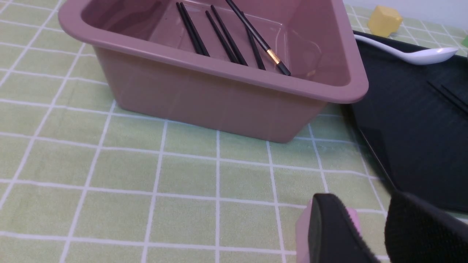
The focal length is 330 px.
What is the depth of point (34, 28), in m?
0.349
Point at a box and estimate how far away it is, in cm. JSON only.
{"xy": [204, 102], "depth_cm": 27.4}
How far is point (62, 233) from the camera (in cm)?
21.9
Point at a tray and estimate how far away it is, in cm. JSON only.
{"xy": [413, 138], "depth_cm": 37.1}
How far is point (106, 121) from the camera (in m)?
0.289
